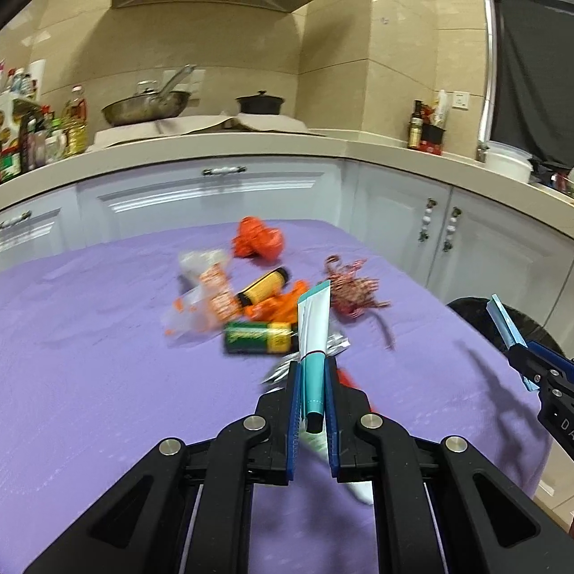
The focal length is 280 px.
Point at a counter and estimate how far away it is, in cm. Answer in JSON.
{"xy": [218, 144], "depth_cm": 58.3}
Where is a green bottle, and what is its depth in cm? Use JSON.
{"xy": [259, 338], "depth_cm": 20.4}
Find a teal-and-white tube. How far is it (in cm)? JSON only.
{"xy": [315, 332], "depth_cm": 13.1}
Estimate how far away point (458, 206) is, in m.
0.571
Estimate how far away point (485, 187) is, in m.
0.474
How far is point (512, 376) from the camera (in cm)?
20.7
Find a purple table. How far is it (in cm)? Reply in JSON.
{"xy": [84, 359], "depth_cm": 17.5}
